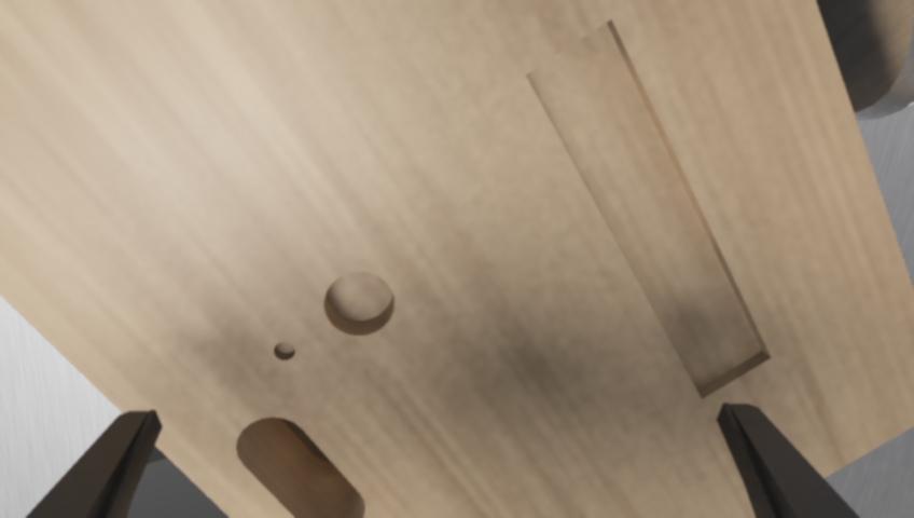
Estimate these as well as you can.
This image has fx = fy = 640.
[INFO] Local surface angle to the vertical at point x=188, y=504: 90 deg
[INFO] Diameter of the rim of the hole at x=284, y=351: 4 millimeters
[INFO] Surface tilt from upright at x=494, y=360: 90 deg
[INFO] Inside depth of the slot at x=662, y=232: 4 millimeters
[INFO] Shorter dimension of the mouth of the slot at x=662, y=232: 18 millimeters
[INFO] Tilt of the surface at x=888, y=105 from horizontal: 69 deg
